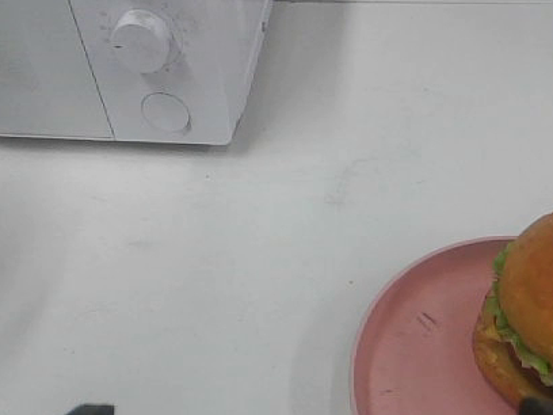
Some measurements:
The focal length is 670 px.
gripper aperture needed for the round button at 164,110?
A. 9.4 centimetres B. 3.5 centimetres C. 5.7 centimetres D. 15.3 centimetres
B
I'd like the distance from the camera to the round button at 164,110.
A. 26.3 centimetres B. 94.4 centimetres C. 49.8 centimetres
C
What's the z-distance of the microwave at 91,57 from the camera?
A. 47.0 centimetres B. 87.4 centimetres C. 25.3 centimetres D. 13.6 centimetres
A
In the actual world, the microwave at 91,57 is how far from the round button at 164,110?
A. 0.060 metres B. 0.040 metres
A
